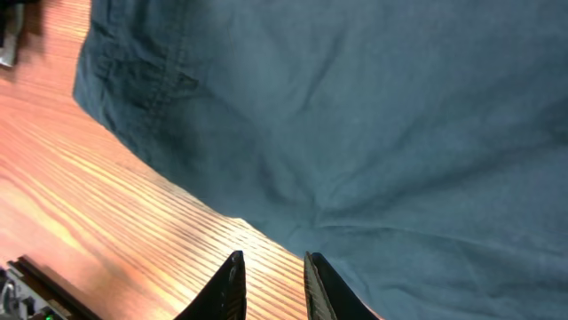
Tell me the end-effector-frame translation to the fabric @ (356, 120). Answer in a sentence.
For the tool tip to get to the fabric @ (356, 120), move it 2.0 in to the right, 0.5 in up and 4.8 in forward.
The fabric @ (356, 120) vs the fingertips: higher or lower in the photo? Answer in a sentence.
The fabric @ (356, 120) is higher in the photo.
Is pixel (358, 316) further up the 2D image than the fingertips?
No.
